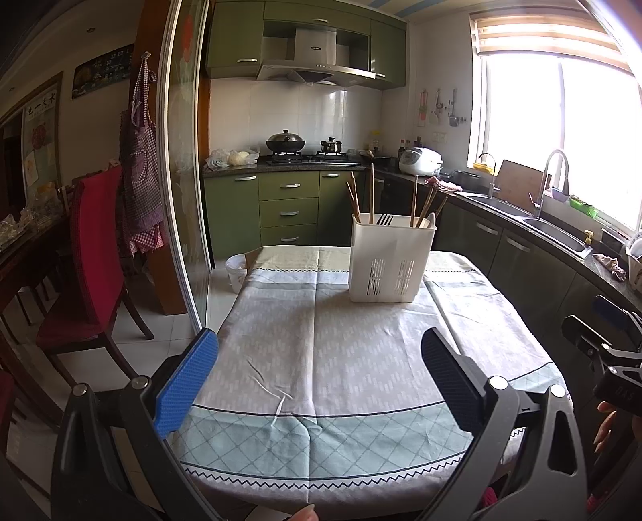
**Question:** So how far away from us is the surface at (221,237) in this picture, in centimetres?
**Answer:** That's 181.4 cm.

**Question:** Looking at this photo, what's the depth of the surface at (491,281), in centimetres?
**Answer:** About 94.9 cm from the camera.

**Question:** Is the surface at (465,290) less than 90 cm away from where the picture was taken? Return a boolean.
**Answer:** True

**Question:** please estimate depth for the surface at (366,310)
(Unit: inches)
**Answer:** 17.5 in from the camera.

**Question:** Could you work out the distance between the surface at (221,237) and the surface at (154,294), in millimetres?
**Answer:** Straight line: 702 mm.

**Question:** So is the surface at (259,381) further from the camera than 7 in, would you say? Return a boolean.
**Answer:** True

